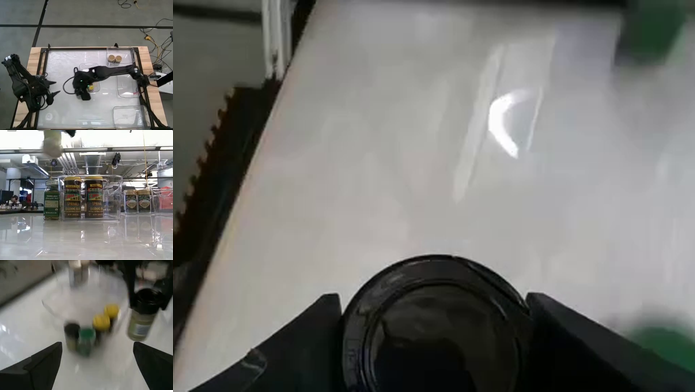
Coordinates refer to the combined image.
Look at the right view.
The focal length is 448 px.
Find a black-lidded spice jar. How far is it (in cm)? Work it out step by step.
Location: (434, 357)
Edges: (338, 370), (530, 361)
Apparent size = √((530 − 338)² + (370 − 361)²) = 192 px
Physical size ≈ 3.9 cm
Depth = focal length × physical size / apparent size = 448 × 3.9 / 192 = 9.1 cm
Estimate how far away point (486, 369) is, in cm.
9.0
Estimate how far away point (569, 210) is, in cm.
35.0
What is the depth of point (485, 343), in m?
0.092
